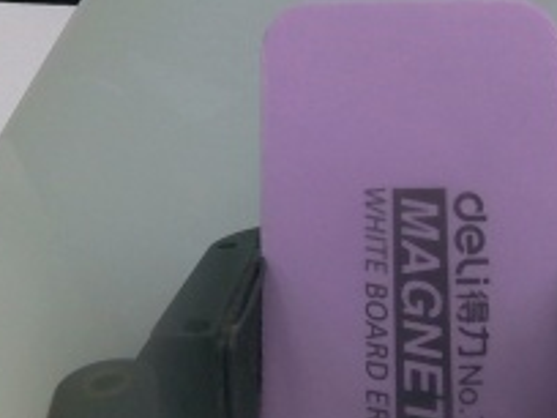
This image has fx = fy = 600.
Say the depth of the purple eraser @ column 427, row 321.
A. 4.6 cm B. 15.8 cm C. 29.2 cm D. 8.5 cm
D
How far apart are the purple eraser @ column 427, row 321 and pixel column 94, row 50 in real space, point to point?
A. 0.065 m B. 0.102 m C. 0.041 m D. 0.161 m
D
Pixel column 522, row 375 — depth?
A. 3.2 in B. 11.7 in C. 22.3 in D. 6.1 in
A
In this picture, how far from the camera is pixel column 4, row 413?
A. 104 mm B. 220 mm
B
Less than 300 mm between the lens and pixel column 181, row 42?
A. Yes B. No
A
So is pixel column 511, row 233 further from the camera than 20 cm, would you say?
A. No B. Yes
A
